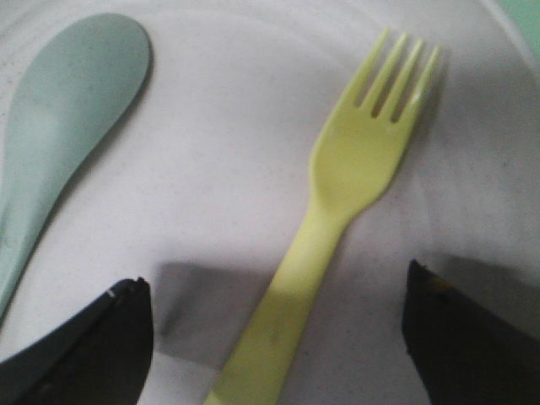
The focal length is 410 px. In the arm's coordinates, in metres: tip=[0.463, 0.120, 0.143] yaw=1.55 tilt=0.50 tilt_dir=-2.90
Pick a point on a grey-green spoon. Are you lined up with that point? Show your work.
Grey-green spoon: pixel (87, 75)
Going straight down, the gripper lands at: (282, 301)
Error right in the image ≈ -0.063 m
Error up in the image ≈ 0.076 m
Image right, in the arm's axes = (cos(yaw), sin(yaw)) = (cos(1.55), sin(1.55)) = (0.021, 1.000)
Image up, in the arm's axes = (-sin(yaw), cos(yaw)) = (-1.000, 0.021)
Move = error right × image right + error up × image up = -0.063 × (0.021, 1.000) + 0.076 × (-1.000, 0.021) = (-0.077, -0.061) m
Goal = tip + move = (0.463, 0.120) + (-0.077, -0.061) = (0.386, 0.059) m
Distance to move = √((-0.077)² + (-0.061)²) = 0.098 m
Lined up (within 0.02 m)? 0.098 ≥ 0.02, so no
